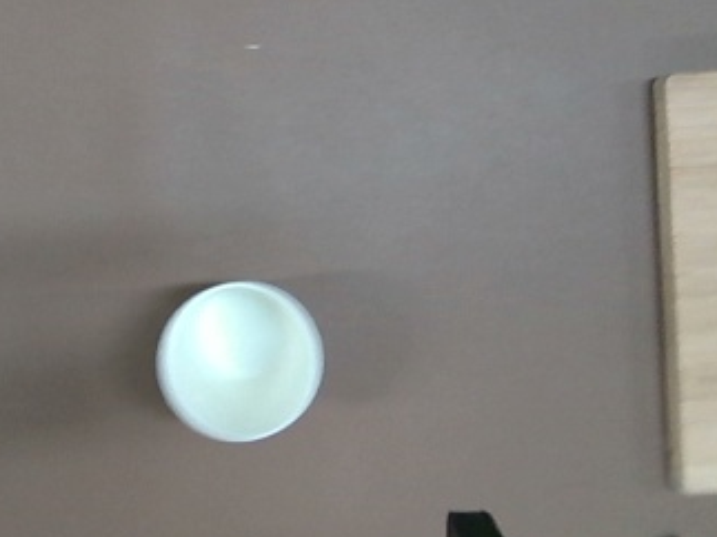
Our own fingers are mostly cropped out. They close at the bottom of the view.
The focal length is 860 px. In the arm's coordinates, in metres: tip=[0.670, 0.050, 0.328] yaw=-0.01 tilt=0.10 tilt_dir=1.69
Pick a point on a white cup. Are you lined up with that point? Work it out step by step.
White cup: at (240, 349)
Going straight down, the gripper lands at: (231, 318)
Offset right in the picture ≈ 0.004 m
Offset up in the picture ≈ -0.018 m
Picture right, in the arm's axes = (cos(yaw), sin(yaw)) = (cos(-0.01), sin(-0.01)) = (1.000, -0.010)
Picture up, in the arm's axes = (-sin(yaw), cos(yaw)) = (0.010, 1.000)
Move = offset right × picture right + offset up × picture up = 0.004 × (1.000, -0.010) + (-0.018) × (0.010, 1.000) = (0.004, -0.018) m
New position = tip + move = (0.670, 0.050) + (0.004, -0.018) = (0.674, 0.032) m
Distance to move = √(0.004² + (-0.018)²) = 0.018 m
Lined up (within 0.02 m)? 0.018 < 0.02, so yes
